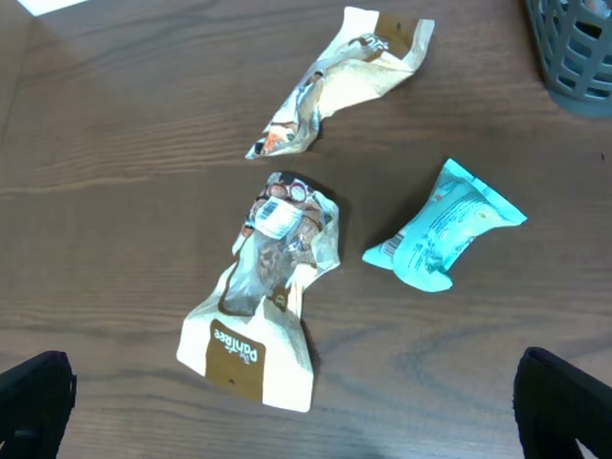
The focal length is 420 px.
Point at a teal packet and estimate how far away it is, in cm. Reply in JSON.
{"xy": [464, 209], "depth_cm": 34.8}
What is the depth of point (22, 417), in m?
0.078
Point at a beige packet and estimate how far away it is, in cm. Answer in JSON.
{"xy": [244, 344], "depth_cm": 37.6}
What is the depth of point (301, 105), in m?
0.414
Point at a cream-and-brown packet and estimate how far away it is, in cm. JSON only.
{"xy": [371, 58], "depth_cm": 40.6}
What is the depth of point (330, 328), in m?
0.397
